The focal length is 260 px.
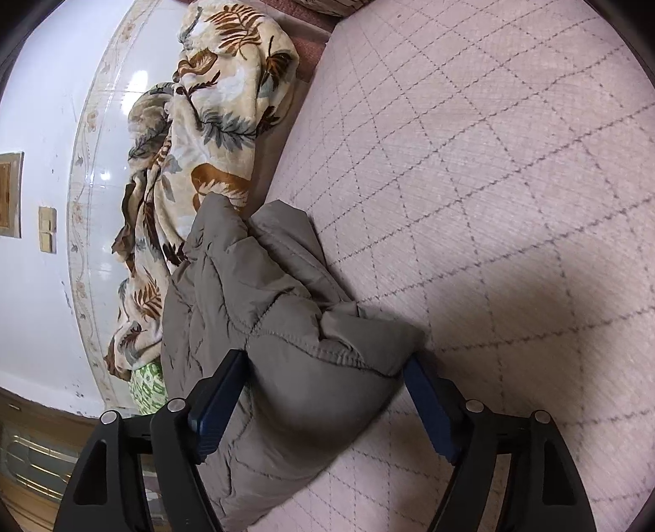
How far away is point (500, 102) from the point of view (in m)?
0.088

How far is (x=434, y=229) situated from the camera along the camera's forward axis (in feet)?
0.397

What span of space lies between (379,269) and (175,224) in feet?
1.439

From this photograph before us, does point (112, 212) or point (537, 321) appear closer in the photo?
point (537, 321)

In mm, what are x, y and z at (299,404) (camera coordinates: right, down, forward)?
(-13, 63, 106)

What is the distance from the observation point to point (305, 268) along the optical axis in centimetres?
17.5

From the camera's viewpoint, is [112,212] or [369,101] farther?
[112,212]

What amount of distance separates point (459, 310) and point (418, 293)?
2.6cm

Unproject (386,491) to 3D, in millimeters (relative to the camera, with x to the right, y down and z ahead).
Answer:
(36, 132, 105)

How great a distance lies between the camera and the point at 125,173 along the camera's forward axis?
55.3 centimetres

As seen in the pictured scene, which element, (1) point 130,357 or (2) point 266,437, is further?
(1) point 130,357

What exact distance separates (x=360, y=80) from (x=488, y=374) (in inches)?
10.26

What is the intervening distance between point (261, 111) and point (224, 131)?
0.064 meters

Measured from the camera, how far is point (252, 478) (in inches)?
4.39

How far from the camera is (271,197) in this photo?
395 millimetres

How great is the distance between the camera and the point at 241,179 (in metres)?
0.388

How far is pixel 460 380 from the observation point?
94 millimetres

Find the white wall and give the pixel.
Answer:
[35, 100]
